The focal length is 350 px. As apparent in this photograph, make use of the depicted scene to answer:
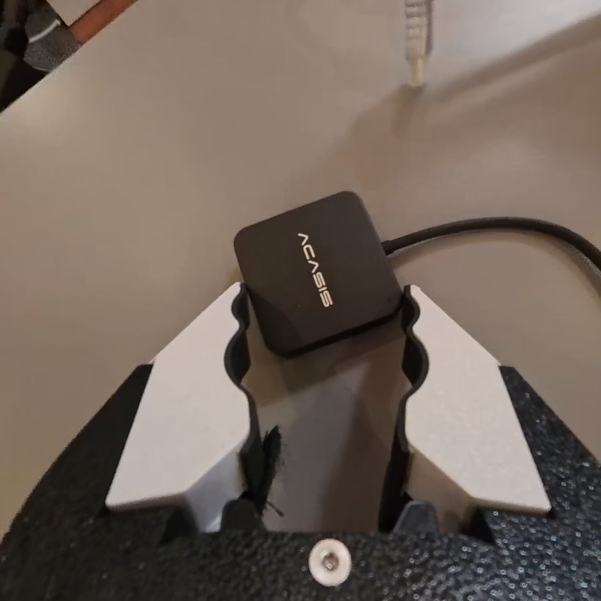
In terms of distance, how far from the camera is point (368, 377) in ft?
0.482

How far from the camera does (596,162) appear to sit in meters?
0.147

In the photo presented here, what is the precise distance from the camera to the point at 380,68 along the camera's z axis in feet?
0.602

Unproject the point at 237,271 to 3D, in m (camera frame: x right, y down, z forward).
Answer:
(-0.029, -0.013, 0.173)

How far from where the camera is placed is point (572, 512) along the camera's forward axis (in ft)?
0.177

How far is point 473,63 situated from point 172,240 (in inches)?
6.85

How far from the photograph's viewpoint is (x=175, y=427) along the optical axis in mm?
74

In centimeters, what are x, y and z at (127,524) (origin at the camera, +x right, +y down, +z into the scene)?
(-2.8, 3.7, 5.8)

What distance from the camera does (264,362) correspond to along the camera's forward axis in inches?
6.25

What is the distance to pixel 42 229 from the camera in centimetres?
20.5

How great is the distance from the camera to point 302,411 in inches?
5.89

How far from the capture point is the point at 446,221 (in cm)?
15.6

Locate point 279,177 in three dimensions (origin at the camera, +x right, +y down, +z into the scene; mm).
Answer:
(-9, -61, 181)
